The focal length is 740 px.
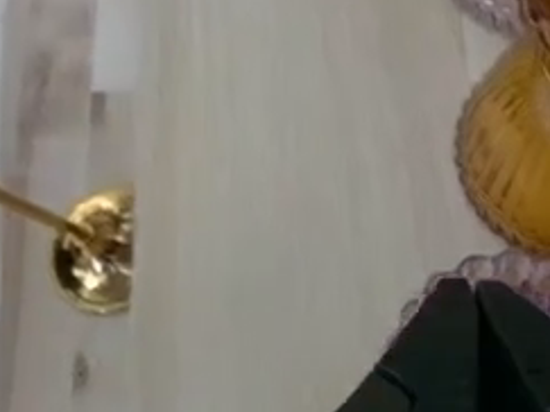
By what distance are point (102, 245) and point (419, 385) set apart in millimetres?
337

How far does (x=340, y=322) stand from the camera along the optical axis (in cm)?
20.7

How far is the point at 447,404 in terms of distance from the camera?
67mm

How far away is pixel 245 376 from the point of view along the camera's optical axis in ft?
0.69

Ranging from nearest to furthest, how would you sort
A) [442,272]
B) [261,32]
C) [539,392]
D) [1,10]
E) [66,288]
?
1. [539,392]
2. [442,272]
3. [261,32]
4. [66,288]
5. [1,10]

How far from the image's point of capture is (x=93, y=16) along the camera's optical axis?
0.45 metres

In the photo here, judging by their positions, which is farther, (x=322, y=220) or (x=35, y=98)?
(x=35, y=98)

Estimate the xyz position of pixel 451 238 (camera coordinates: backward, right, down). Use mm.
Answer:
(-206, 51, 9)

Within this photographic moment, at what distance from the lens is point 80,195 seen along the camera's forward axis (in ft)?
1.38

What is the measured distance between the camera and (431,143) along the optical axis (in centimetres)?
21.6

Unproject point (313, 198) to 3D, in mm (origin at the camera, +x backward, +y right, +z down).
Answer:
(-220, 12, -2)

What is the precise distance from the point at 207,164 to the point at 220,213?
0.67 inches

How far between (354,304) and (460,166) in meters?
0.05

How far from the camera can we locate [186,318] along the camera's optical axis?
0.717 feet

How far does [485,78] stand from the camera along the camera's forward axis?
0.21 meters

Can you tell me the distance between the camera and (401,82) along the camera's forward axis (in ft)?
0.74

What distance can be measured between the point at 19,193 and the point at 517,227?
0.31 metres

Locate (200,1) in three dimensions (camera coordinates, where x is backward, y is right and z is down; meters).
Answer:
(-0.251, -0.024, -0.069)

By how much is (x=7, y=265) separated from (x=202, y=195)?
22.6 cm

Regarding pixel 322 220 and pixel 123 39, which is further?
pixel 123 39

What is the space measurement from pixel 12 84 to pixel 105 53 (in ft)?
0.19

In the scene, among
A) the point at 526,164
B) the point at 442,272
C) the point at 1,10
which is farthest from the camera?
the point at 1,10
